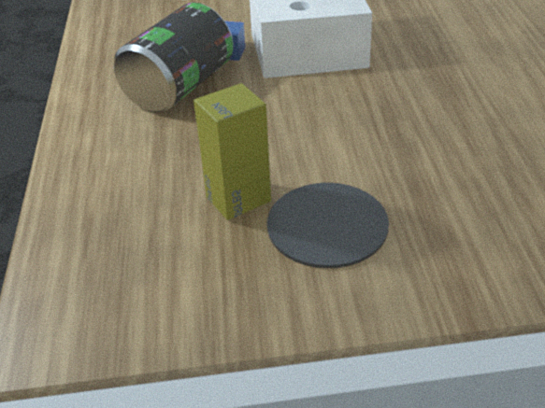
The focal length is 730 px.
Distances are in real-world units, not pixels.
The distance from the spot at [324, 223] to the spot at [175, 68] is 22 cm.
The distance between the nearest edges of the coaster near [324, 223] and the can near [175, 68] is 16 cm.
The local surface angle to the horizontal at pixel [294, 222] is 0 deg.
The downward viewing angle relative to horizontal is 41 deg.
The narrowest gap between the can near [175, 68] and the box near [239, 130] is 12 cm.
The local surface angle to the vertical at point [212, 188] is 0 deg.
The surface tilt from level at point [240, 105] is 0 deg.
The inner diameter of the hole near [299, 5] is 2 cm.
